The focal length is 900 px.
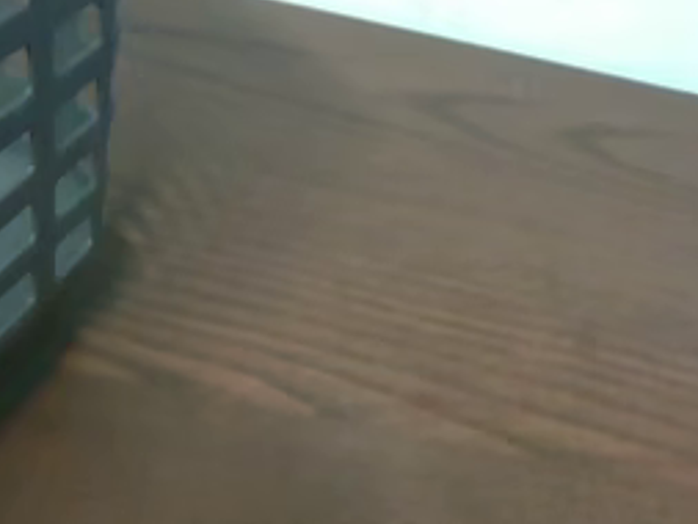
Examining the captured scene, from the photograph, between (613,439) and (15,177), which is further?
(613,439)

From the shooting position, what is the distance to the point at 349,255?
1.280ft

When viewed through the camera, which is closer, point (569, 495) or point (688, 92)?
point (569, 495)

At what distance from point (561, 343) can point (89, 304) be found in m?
0.18

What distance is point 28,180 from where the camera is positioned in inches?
9.95

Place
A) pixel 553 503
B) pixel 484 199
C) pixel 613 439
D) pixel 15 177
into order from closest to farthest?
pixel 15 177, pixel 553 503, pixel 613 439, pixel 484 199

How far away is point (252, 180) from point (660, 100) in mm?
280

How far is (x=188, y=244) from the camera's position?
15.16 inches

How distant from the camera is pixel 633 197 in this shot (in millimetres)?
455

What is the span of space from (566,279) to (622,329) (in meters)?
0.04

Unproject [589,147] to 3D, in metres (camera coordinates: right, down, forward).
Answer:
(0.135, -0.064, 0.491)

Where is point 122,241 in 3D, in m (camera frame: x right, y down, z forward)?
(-0.088, -0.008, 0.383)

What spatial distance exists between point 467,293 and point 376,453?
99 millimetres

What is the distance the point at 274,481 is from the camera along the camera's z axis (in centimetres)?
28.9

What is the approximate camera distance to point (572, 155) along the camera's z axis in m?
0.48

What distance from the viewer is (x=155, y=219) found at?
0.40m

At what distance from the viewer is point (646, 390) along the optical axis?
33.7 centimetres

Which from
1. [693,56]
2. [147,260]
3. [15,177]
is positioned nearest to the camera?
[15,177]

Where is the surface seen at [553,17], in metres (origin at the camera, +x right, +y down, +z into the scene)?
(0.132, -0.157, 0.570)

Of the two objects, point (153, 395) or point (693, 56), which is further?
point (693, 56)

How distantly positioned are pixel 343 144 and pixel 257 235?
0.300 feet

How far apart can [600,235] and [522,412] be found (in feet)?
0.44

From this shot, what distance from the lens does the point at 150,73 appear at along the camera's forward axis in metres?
0.50
